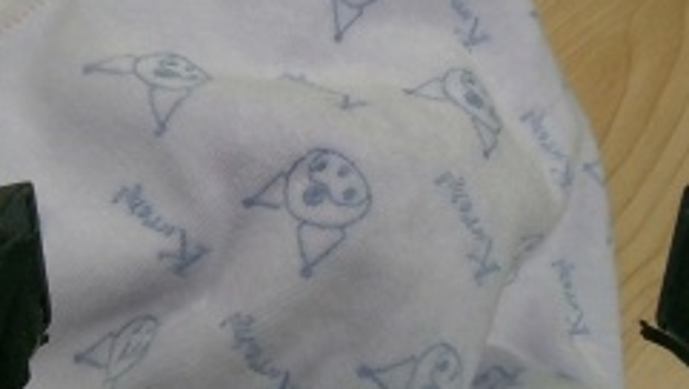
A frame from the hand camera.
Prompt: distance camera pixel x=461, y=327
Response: About 13.9 centimeters

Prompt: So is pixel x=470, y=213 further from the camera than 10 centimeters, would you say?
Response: Yep

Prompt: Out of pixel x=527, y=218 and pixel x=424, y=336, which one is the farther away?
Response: Pixel x=527, y=218

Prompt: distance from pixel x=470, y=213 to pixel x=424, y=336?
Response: About 3.0 centimeters

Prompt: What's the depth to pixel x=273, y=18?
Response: About 16.4 centimeters

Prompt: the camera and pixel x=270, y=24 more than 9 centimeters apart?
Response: Yep

